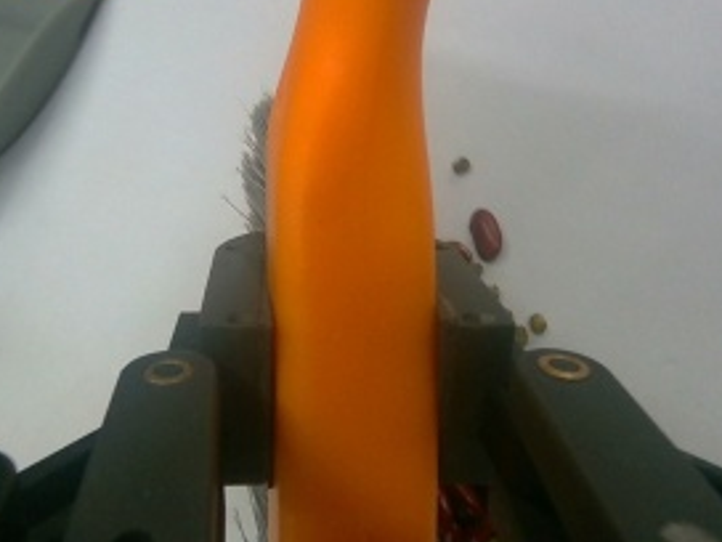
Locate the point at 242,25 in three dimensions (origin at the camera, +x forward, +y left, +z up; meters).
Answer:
(0.219, 0.046, 0.094)

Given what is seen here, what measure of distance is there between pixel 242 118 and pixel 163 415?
168 mm

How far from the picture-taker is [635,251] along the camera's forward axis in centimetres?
15.4

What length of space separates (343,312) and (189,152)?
16.9 cm

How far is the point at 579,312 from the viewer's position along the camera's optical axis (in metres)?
0.156

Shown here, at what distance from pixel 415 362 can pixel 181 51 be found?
20.1cm

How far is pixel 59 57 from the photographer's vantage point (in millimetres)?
244

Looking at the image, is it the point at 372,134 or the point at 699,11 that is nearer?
the point at 372,134

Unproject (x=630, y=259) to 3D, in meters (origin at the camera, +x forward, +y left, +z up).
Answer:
(0.154, -0.067, 0.003)

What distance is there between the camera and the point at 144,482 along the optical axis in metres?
0.051

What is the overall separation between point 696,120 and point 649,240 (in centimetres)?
3.2

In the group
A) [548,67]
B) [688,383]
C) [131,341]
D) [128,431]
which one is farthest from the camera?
[131,341]

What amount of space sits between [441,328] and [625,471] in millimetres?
27

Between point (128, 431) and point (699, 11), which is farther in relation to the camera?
point (699, 11)

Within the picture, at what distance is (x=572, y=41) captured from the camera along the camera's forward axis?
0.171 m

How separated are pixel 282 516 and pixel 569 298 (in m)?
0.107

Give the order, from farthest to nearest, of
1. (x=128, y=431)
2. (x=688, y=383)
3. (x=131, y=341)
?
(x=131, y=341) > (x=688, y=383) > (x=128, y=431)

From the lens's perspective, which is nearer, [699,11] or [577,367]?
[577,367]

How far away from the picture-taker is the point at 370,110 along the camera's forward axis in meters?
0.065

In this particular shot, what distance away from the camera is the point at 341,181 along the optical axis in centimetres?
6.7

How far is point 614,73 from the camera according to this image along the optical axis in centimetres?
16.5

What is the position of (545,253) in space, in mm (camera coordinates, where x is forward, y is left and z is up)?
(162, -49, 4)

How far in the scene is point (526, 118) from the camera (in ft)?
0.561
